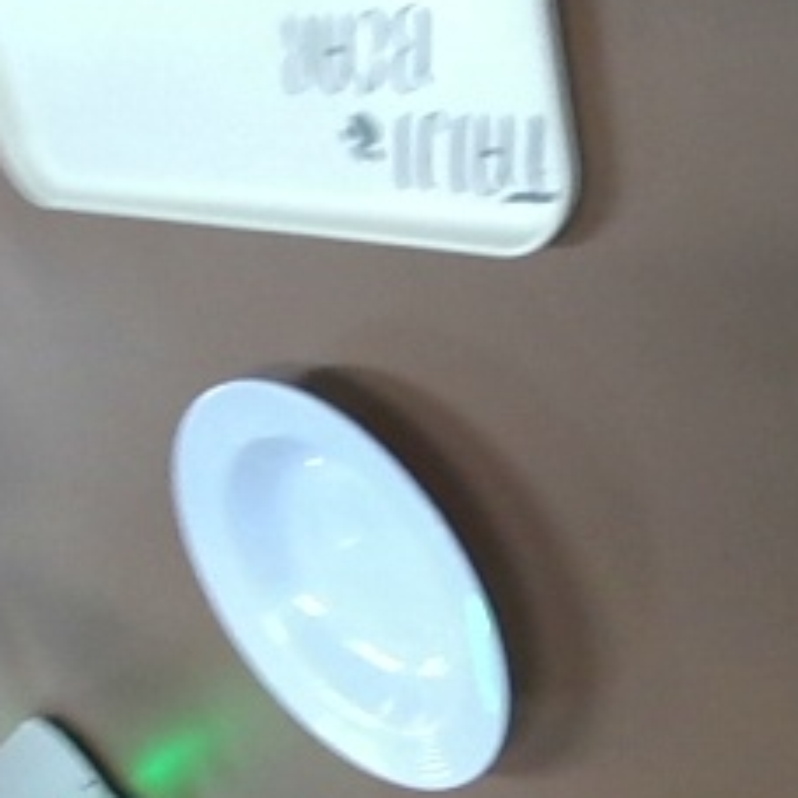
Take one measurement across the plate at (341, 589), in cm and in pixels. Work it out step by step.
Actual size ≈ 21.7 cm
Opposite edges: (211, 390), (469, 777)
Size in the image = √((469 − 211)² + (777 − 390)²) = 465 px
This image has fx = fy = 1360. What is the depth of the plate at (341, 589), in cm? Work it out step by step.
Distance from the camera = focal length × actual size ÷ size in the image = 1360 × 21.7 ÷ 465 = 63.5 cm
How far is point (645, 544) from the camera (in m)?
0.522
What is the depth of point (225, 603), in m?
0.725
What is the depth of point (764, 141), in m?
0.402
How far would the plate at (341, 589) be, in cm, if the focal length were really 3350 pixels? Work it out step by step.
Distance from the camera = focal length × actual size ÷ size in the image = 3350 × 21.7 ÷ 465 = 156.3 cm
